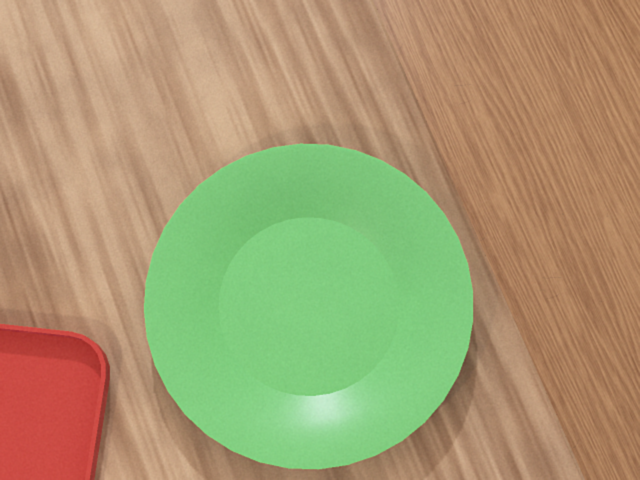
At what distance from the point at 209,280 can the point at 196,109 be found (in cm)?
9.5

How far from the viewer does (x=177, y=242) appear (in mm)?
503

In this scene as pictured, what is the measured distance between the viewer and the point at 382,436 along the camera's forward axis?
482mm

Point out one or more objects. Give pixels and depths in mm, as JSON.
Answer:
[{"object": "plate", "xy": [308, 306], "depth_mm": 508}]

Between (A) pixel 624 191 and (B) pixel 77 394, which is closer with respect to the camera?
(B) pixel 77 394

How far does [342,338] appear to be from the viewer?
504 millimetres

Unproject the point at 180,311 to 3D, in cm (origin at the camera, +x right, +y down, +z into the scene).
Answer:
(-6.9, 3.6, 49.8)

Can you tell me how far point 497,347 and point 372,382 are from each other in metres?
0.07

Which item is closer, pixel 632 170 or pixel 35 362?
pixel 35 362

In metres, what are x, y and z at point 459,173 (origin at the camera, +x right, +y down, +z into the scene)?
(0.205, -0.098, 1.470)

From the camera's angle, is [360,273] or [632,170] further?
[632,170]

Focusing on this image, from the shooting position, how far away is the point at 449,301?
49.9cm

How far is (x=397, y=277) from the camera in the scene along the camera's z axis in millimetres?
511

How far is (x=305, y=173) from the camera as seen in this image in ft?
1.69

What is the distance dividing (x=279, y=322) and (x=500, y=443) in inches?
4.95

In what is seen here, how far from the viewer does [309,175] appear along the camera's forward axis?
514 millimetres

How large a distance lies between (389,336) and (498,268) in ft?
3.15

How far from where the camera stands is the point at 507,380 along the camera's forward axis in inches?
19.87
